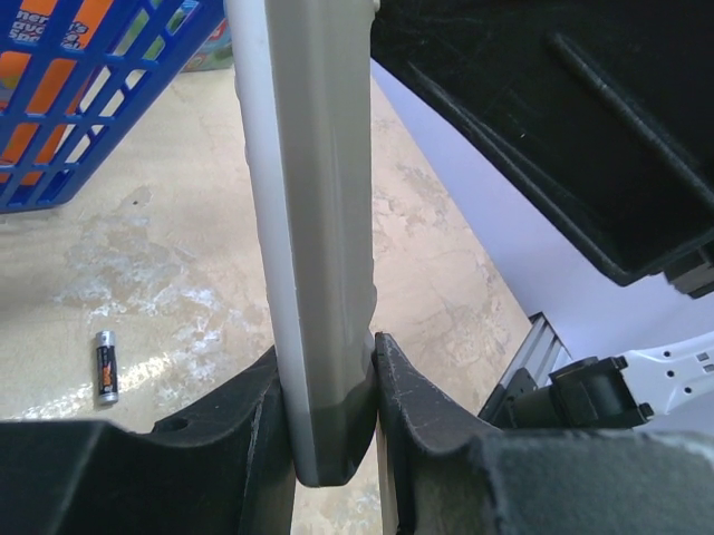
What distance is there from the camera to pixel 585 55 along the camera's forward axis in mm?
81

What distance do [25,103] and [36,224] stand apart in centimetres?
11.3

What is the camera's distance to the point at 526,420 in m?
0.50

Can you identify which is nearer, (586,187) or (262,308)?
(586,187)

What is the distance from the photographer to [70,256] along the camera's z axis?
0.885 feet

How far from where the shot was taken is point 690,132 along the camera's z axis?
0.277 feet

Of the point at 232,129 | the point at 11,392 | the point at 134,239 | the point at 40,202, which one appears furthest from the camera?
the point at 232,129

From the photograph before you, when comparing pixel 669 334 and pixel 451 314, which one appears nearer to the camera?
pixel 451 314

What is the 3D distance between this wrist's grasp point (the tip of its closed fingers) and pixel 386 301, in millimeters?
331

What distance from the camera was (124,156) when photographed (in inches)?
13.08

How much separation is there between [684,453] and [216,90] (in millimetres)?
498

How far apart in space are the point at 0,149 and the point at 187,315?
0.479 ft

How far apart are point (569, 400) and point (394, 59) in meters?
0.46

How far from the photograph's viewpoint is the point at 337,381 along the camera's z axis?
0.312 ft

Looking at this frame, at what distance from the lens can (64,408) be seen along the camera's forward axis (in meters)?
0.23

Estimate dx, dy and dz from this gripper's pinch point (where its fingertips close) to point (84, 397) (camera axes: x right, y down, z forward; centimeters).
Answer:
(-14.7, 4.6, 9.1)

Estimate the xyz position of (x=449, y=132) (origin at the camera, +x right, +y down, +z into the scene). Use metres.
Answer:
(0.149, -0.245, 0.764)

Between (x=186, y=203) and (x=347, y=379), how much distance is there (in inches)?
11.92

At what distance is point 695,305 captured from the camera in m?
0.65

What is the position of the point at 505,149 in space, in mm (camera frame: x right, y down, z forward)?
(30, -26, 92)

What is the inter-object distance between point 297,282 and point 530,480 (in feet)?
0.20

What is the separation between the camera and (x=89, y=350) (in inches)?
9.93

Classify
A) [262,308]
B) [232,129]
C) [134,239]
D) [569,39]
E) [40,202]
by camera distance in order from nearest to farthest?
[569,39], [40,202], [134,239], [262,308], [232,129]

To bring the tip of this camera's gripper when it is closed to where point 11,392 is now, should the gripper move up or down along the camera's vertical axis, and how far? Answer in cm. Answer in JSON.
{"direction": "down", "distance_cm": 3.8}

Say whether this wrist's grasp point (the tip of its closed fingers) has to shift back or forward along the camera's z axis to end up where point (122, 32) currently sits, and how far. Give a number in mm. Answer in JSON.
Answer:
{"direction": "forward", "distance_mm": 22}

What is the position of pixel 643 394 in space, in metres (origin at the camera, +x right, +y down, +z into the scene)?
(0.270, 0.119, 0.416)
